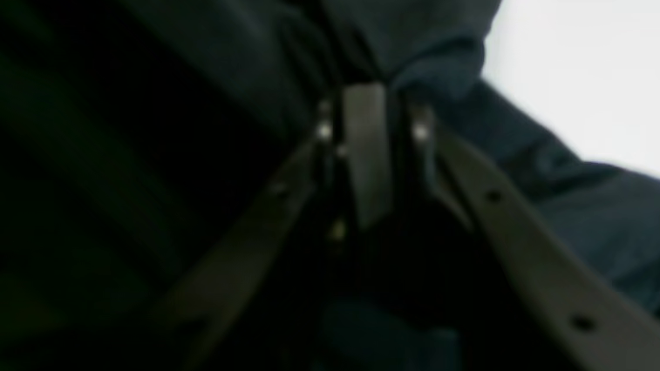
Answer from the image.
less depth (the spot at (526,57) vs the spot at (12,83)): The spot at (12,83).
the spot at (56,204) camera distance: 165 mm.
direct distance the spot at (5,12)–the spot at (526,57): 200 mm.
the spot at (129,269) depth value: 161 mm.
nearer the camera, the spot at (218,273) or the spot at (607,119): The spot at (218,273).
